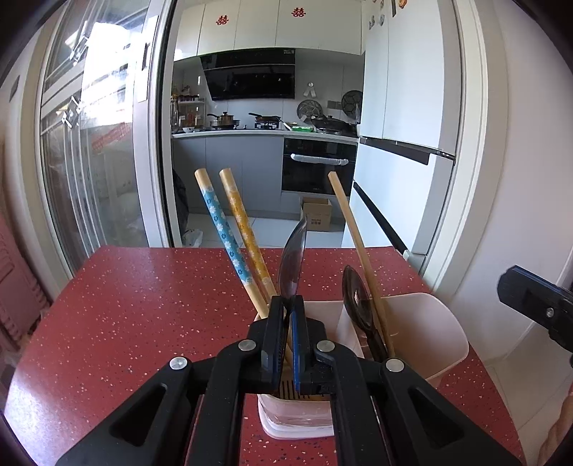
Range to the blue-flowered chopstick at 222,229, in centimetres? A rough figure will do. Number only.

13

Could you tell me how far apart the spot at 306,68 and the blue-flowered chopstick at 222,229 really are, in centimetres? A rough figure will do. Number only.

232

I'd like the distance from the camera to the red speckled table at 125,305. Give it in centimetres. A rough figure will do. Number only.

28

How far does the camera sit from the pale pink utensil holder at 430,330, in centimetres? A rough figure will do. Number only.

16

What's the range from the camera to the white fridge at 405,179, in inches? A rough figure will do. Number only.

23

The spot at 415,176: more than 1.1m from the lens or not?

no

